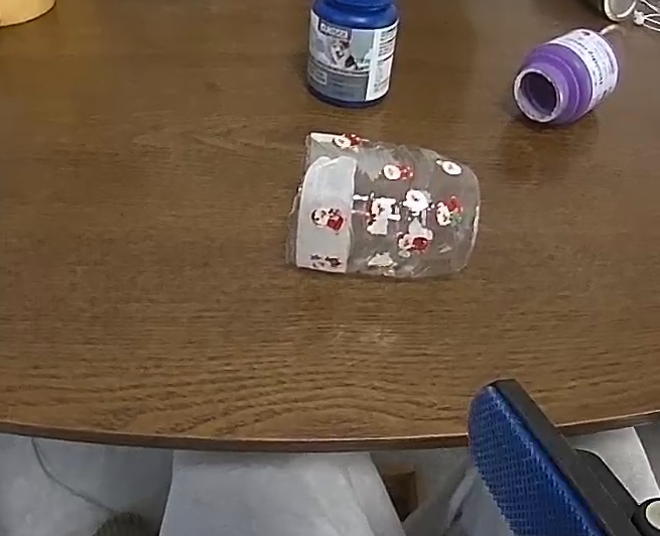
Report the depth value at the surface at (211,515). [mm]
360 mm or so.
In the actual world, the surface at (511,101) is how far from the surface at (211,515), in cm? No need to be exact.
I'd say 38 cm.
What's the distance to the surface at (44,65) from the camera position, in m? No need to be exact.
Roughly 0.46 m from the viewpoint.
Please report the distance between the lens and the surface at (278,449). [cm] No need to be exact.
Roughly 27 cm from the viewpoint.
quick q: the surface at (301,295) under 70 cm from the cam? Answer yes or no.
Yes.
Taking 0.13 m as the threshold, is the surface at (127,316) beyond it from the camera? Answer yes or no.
Yes.
